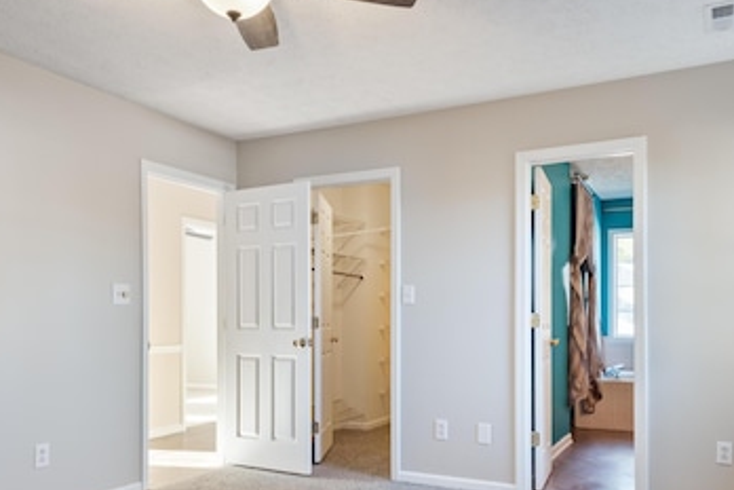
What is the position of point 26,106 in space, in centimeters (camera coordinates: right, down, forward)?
(-181, -73, 355)

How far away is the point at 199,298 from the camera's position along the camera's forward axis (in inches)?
324

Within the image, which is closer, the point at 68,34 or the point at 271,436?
the point at 68,34

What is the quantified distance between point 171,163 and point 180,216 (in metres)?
1.83

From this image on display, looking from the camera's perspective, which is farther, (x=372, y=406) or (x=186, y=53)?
(x=372, y=406)

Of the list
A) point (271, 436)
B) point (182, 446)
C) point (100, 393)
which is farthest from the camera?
point (182, 446)

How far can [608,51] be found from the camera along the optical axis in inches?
132

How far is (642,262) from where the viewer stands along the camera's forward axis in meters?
3.59

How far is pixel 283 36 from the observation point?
10.5 ft

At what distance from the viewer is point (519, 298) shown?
3933 mm

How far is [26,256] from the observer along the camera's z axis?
348 centimetres

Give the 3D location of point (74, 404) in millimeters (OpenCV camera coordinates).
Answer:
(-1654, 906, 3678)

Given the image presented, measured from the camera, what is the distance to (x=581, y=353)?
5.57 metres

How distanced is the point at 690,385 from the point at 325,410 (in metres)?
2.75

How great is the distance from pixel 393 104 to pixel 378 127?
348 mm

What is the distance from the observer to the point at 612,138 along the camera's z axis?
3756 mm

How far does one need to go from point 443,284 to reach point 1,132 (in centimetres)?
263

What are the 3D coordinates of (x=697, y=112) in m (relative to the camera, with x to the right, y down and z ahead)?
(1.78, -0.71, 3.55)

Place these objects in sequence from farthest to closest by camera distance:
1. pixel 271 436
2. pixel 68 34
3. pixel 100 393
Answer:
pixel 271 436 > pixel 100 393 > pixel 68 34

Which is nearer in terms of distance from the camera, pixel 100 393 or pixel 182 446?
pixel 100 393

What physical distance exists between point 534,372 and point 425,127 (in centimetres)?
173

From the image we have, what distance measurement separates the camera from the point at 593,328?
6197 mm

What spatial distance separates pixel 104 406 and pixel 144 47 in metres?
2.05
